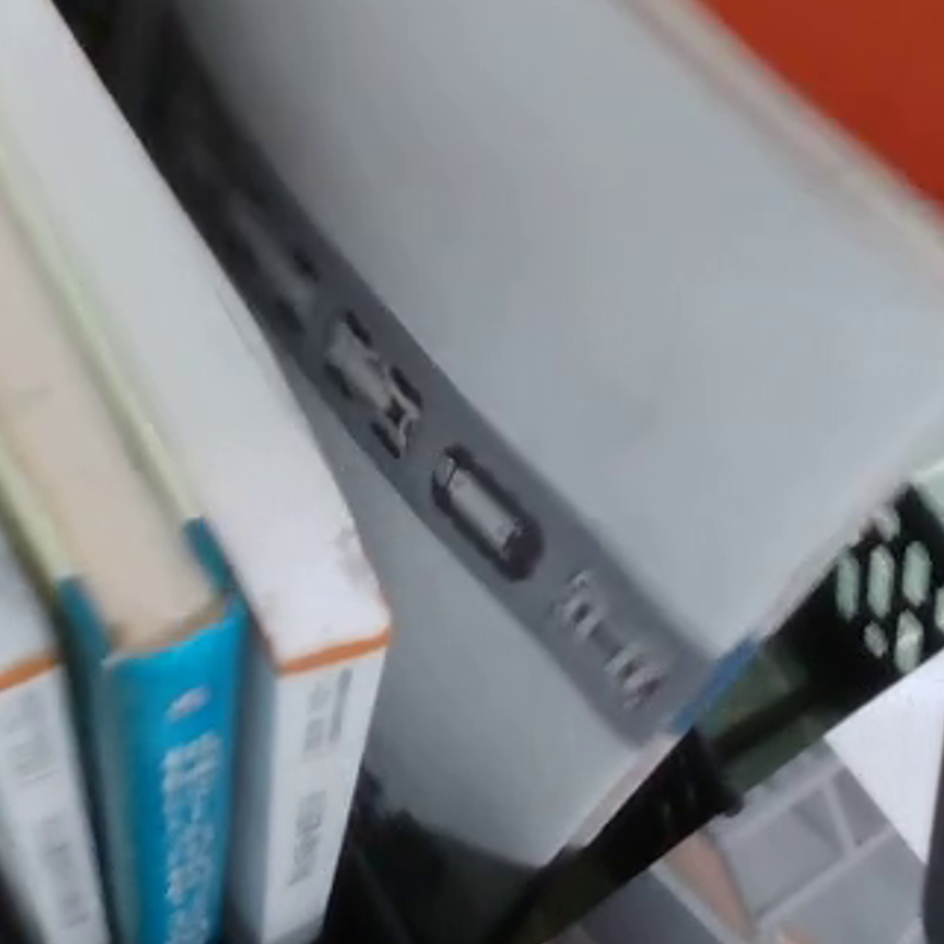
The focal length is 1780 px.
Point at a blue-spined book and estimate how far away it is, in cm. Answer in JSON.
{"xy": [157, 710], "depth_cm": 27.0}
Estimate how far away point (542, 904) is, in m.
0.463
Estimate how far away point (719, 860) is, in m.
0.408
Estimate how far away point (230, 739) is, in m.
0.291
